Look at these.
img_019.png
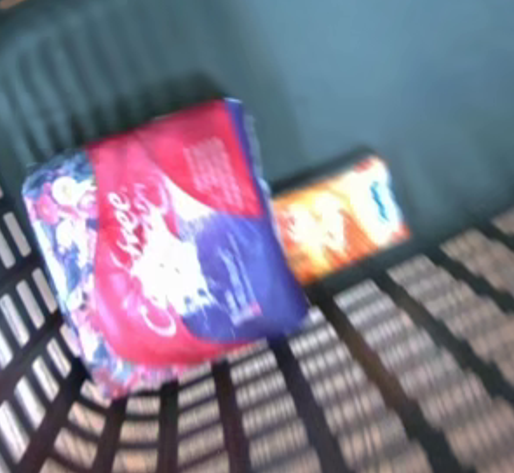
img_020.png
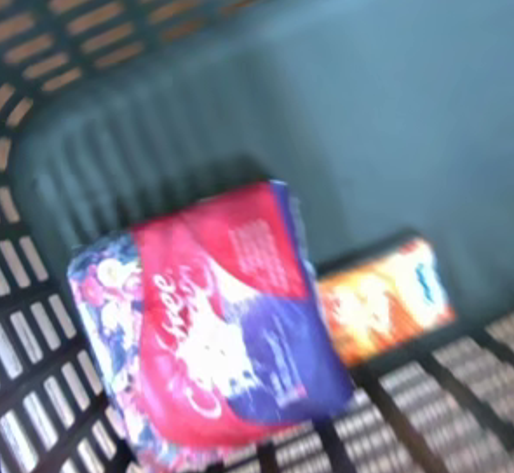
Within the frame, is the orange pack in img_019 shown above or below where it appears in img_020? Above.
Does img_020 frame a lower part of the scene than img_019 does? No.
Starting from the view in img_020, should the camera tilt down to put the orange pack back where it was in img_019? Yes.
